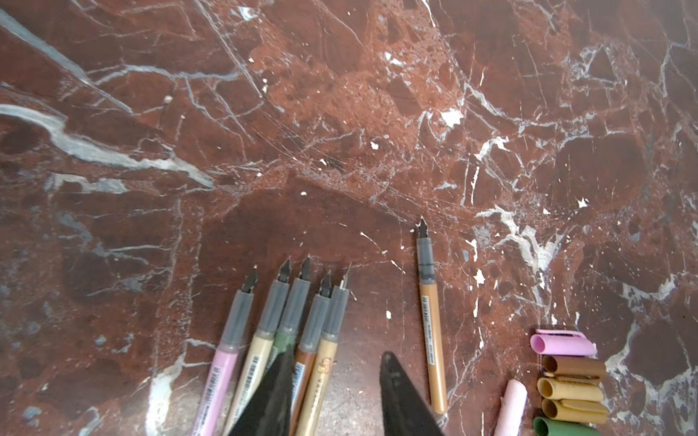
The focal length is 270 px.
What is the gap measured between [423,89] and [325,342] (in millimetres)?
195

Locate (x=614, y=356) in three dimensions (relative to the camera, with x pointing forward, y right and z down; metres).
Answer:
(0.264, 0.241, 0.117)

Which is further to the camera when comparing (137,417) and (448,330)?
(448,330)

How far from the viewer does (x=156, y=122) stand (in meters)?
0.16

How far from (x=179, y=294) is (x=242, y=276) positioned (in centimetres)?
3.4

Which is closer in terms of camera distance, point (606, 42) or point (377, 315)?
point (377, 315)

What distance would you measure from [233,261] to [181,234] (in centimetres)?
3.3

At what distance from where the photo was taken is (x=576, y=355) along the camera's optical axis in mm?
238

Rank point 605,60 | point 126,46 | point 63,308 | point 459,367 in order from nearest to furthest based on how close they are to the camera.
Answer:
point 63,308 < point 126,46 < point 459,367 < point 605,60

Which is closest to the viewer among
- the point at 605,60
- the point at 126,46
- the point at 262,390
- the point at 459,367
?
the point at 262,390

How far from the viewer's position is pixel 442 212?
0.22 metres

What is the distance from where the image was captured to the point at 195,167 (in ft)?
0.53

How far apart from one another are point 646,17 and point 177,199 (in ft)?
1.83

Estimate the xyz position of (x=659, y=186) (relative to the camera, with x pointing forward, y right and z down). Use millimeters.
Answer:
(319, 342, -33)

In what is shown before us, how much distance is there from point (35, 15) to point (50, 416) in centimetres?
20.0

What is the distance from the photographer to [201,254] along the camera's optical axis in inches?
6.23

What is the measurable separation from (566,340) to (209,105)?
31.6 centimetres

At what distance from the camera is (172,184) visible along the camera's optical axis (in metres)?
0.16

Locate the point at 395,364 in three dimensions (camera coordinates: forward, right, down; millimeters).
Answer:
(86, 14, 42)

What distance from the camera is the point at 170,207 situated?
155 mm

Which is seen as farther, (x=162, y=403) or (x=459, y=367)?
(x=459, y=367)

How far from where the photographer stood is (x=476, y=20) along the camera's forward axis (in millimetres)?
257

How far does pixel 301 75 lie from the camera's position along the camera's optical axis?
0.19 m
